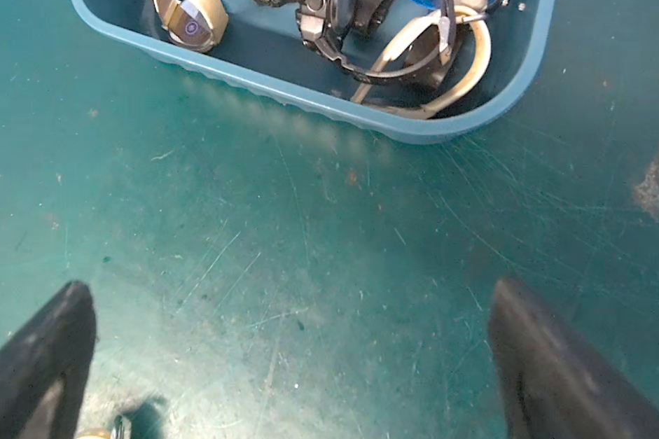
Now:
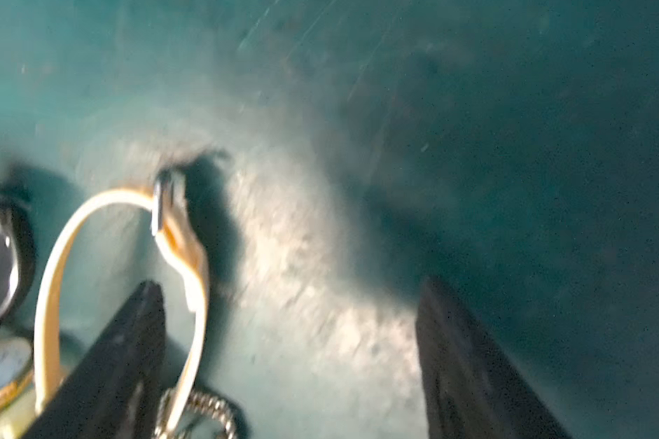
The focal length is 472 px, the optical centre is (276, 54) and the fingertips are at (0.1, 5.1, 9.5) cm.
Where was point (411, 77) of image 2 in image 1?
[288, 333]
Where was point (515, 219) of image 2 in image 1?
[352, 436]
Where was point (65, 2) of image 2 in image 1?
[50, 276]
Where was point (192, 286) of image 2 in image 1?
out of view
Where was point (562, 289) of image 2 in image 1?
out of view
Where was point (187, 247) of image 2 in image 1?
out of view
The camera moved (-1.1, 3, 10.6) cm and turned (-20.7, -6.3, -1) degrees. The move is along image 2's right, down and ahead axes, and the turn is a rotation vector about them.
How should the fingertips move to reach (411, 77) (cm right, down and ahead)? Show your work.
In image 1: (288, 333)
Lens distortion: small
With the camera's turn undone = (288, 333) rotated by (20.7, 6.3, 1) degrees = (333, 138)
Parallax in x = 333 - 411 = -78 px
Pixels from centre = 333 - 276 = 57 px
Depth = (focal length · move right - pixels from centre · move ahead) / parallax = (472 · (-1.1) - 57 · 10.6) / (-78) = (-519.2 - 604.2) / (-78) = -1123.4 / (-78) = 14.4 cm
Right of the camera = (x - centre x) · depth / focal length = (411 - 276) · 14.4 / 472 = 4.1 cm
Down from the camera = (y - centre y) · depth / focal length = (77 - 54) · 14.4 / 472 = 0.7 cm
From the fingertips = (right, down, depth) - fingertips = (4.1, 0.7, 14.4) - (0.1, 5.1, 9.5) = (4.0, -4.4, 4.9) cm
Between the fingers? no
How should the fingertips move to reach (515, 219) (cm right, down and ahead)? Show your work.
In image 1: (352, 436)
Lens distortion: small
With the camera's turn undone = (352, 436) rotated by (20.7, 6.3, 1) degrees = (383, 216)
Parallax in x = 383 - 515 = -132 px
Pixels from centre = 383 - 276 = 107 px
Depth = (focal length · move right - pixels from centre · move ahead) / parallax = (472 · (-1.1) - 107 · 10.6) / (-132) = (-519.2 - 1134.2) / (-132) = -1653.4 / (-132) = 12.5 cm
Right of the camera ≈ 6.3 cm
Down from the camera ≈ 4.1 cm
From the fingertips = (right, down, depth) - fingertips = (6.3, 4.1, 12.5) - (0.1, 5.1, 9.5) = (6.2, -1.0, 3.0) cm
Between the fingers? no
